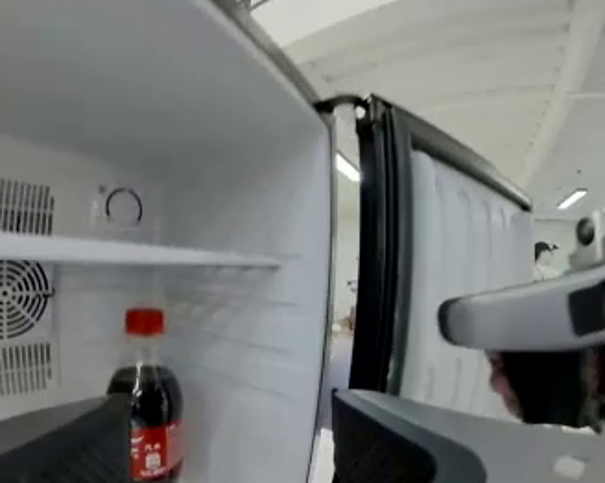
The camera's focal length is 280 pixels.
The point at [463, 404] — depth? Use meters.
0.31 meters.
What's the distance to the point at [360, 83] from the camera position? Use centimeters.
224 centimeters.
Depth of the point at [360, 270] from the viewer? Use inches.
9 inches.
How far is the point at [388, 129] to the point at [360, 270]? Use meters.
0.11 meters.
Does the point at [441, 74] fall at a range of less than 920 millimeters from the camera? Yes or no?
No.
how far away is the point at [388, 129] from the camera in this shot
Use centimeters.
22 centimeters.
